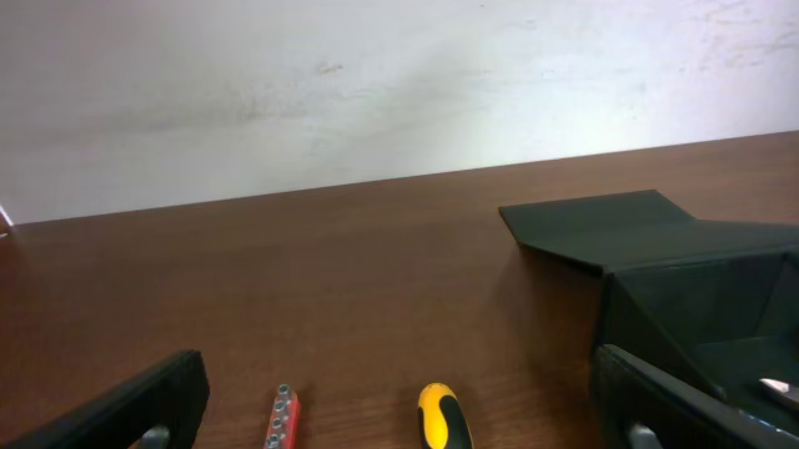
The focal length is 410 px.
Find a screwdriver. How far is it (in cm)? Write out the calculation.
Pixel: (442, 419)
Opposite edges: (420, 420), (462, 414)
Size in pixels = sqrt((462 - 420)^2 + (420 - 414)^2) = 42 px
Real size: about 2.5 cm
Depth = focal length * real size / size in pixels = 410 * 2.5 / 42 = 24.4 cm
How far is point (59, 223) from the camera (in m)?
0.614
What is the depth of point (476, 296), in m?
0.381
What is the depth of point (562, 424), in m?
0.261
